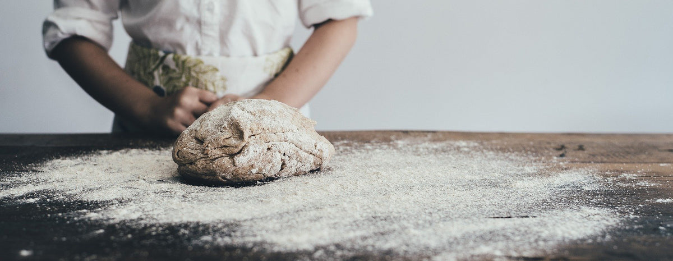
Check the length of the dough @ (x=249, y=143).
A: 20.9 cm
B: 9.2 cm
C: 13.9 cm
A

